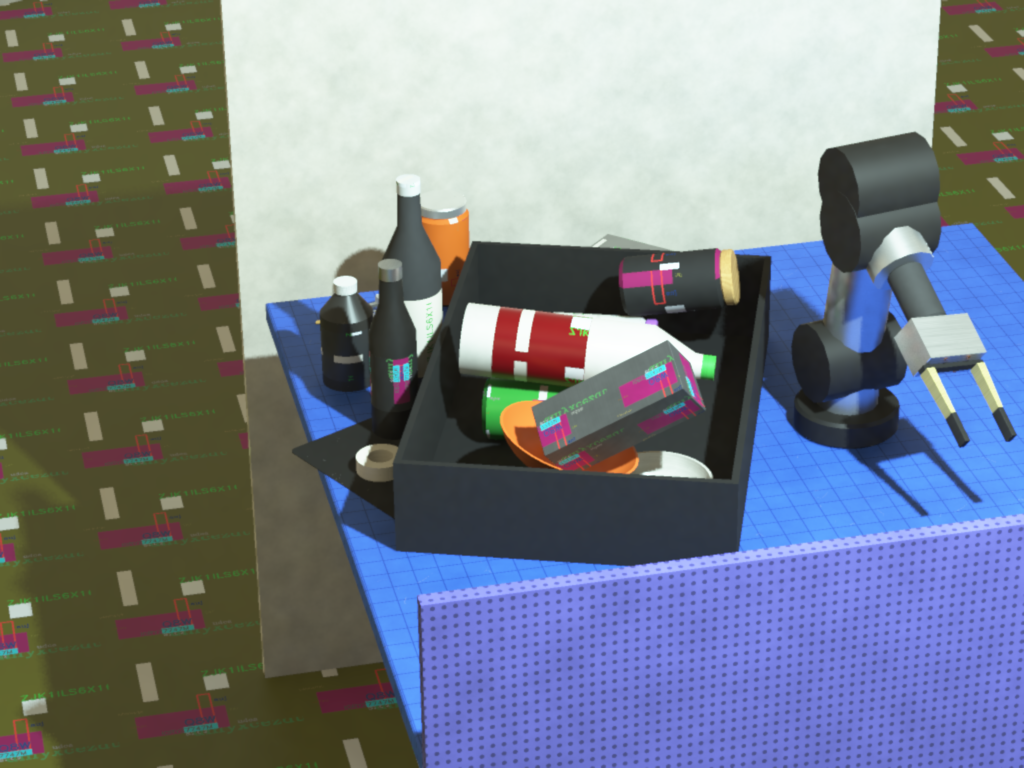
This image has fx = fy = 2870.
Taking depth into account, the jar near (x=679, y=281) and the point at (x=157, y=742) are 1.2 m apart.
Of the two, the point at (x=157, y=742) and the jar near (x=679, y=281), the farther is the point at (x=157, y=742).
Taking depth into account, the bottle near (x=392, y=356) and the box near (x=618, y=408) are 0.4 m apart.
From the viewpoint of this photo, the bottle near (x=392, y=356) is 3.6 m away.
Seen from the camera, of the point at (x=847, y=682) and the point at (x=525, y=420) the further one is the point at (x=525, y=420).
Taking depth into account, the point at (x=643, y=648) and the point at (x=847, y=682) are 0.2 m apart.
